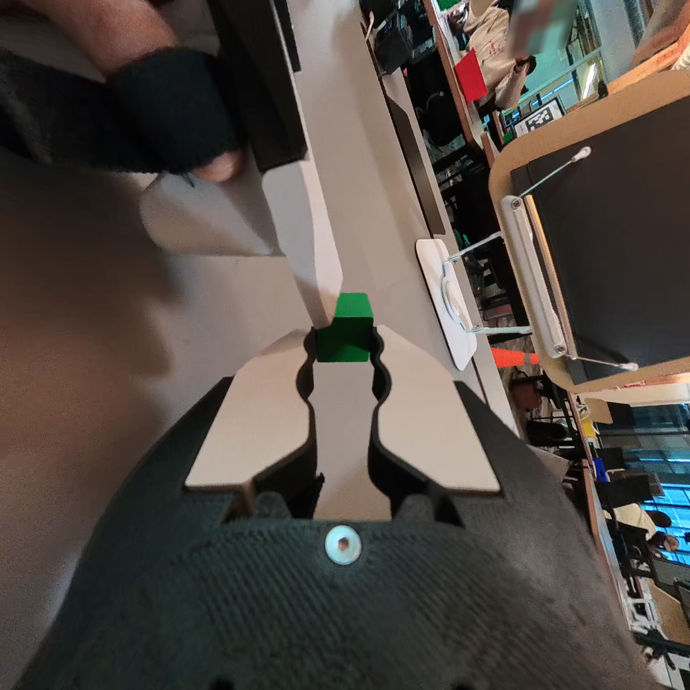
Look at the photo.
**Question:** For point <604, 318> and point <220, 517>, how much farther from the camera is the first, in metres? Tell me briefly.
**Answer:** Roughly 0.304 m.

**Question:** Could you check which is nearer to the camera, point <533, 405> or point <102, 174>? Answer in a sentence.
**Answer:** That's point <102, 174>.

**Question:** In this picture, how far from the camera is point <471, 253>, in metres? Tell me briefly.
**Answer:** 3.691 m or so.

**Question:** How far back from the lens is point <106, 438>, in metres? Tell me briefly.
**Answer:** About 0.121 m.

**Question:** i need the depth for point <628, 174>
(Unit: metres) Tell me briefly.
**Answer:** Roughly 0.336 m.

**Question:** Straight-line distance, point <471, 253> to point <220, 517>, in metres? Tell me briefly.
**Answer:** Looks like 4.164 m.

